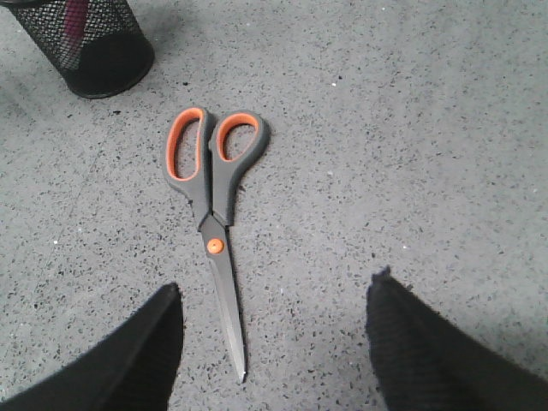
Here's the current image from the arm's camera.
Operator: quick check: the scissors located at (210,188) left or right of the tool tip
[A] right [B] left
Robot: B
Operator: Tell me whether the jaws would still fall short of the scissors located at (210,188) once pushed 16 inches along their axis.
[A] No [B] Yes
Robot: A
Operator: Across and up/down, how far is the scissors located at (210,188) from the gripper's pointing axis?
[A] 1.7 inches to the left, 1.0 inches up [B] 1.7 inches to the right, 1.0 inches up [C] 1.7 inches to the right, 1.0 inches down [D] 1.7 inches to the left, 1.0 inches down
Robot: D
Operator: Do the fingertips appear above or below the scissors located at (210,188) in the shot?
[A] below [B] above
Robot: A
